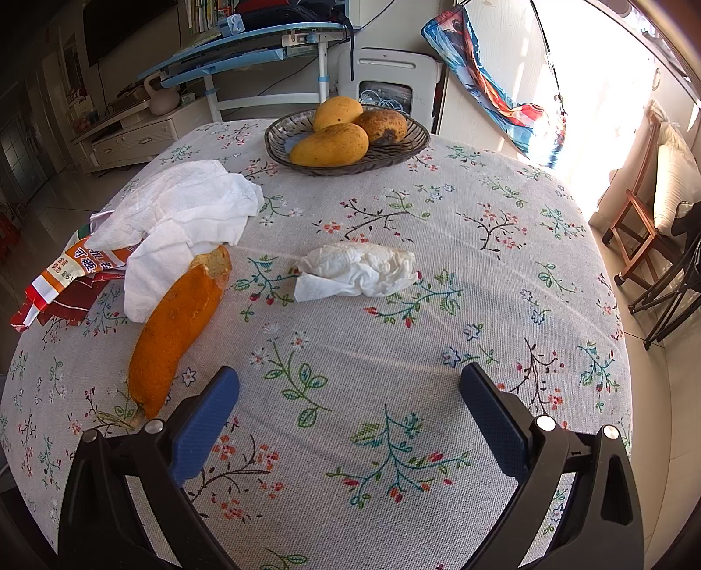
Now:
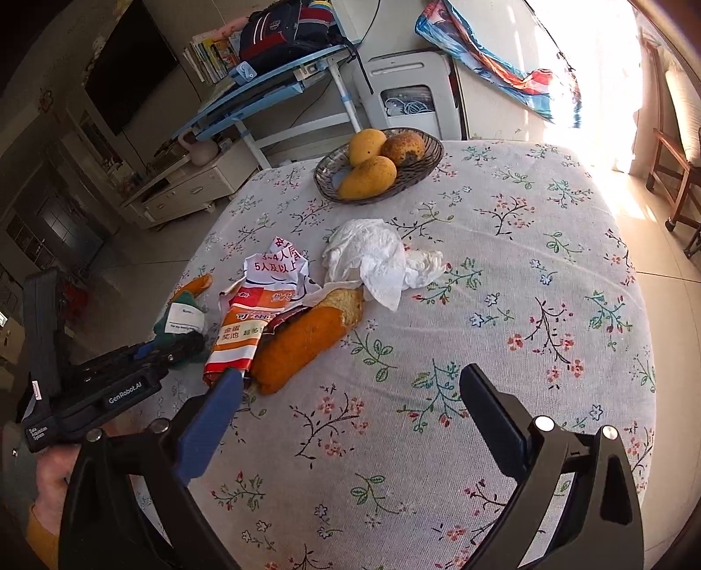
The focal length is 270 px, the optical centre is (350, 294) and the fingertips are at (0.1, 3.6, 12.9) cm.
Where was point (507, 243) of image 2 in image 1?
[494, 263]
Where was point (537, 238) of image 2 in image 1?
[528, 265]
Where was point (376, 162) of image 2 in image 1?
[347, 129]
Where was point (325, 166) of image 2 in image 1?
[282, 125]
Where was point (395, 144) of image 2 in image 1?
[374, 117]
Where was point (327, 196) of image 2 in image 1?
[275, 157]
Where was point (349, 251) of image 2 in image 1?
[284, 228]
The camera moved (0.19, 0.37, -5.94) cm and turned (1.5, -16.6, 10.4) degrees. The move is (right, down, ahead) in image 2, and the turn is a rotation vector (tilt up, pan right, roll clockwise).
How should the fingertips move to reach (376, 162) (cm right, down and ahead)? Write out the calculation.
Match in image 1: (347, 129)
Lens distortion: too large to triangulate
Depth by eye ≈ 23.4 cm
Right of the camera ≈ 2.4 cm
Down from the camera ≈ -12.5 cm
From the fingertips = (right, down, depth) − fingertips = (2.4, -12.5, 23.4) − (0.1, 3.6, 12.9) = (2.3, -16.1, 10.5) cm
Would the fingertips close on that exact spot? no
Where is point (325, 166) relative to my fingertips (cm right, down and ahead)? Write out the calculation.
Match in image 1: (282, 125)
Lens distortion: too large to triangulate
Depth by eye ≈ 30.4 cm
Right of the camera ≈ -3.1 cm
Down from the camera ≈ -15.8 cm
From the fingertips = (right, down, depth) − fingertips = (-3.1, -15.8, 30.4) − (0.1, 3.6, 12.9) = (-3.2, -19.4, 17.5) cm
Would the fingertips close on that exact spot? no
